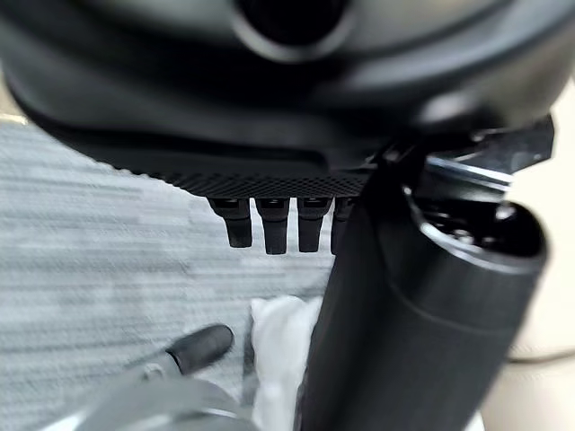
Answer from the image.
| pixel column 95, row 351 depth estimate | 51 centimeters |
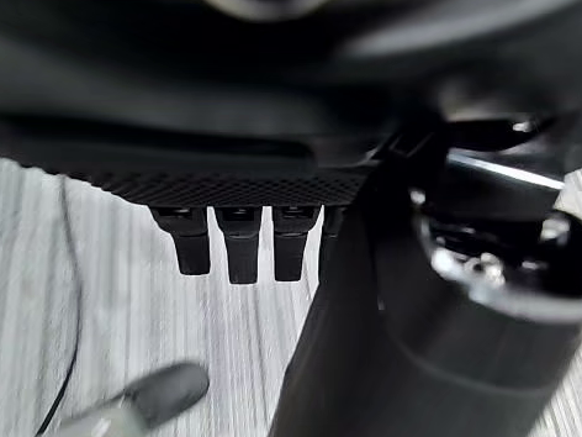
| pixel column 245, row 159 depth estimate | 7 centimeters |
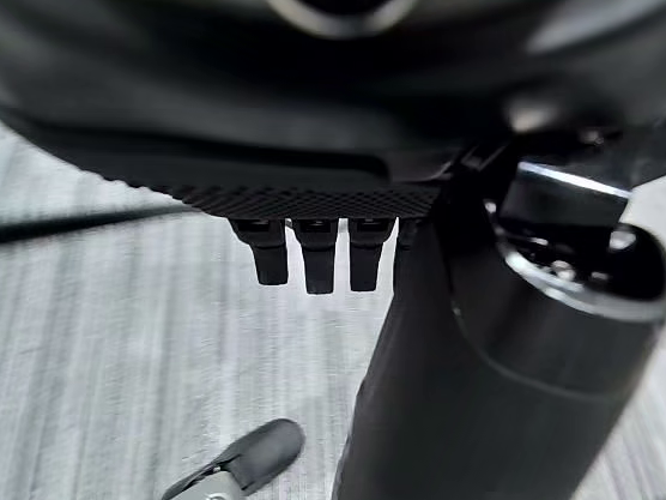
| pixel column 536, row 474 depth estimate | 6 centimeters |
